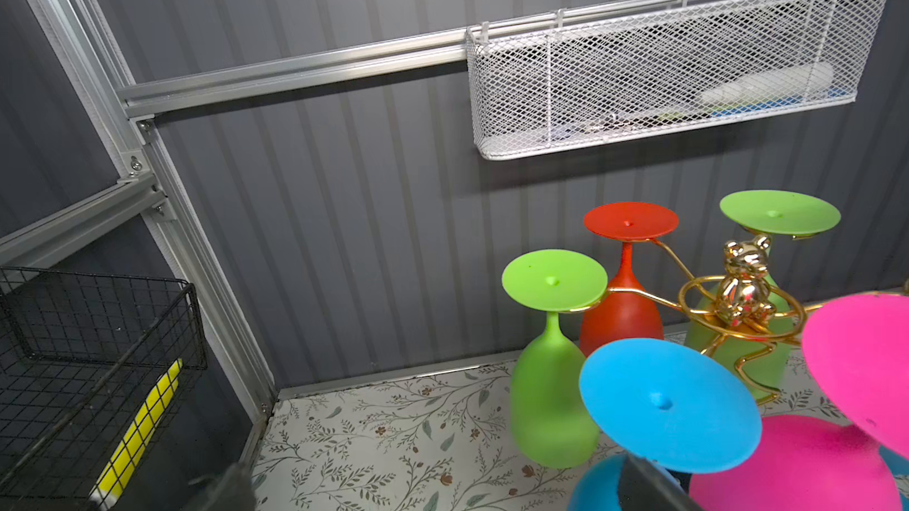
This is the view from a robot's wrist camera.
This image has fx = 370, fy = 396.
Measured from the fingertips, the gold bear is 24.2 cm away.
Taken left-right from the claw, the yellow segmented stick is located 20.5 cm left.
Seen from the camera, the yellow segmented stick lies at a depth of 25.7 cm.
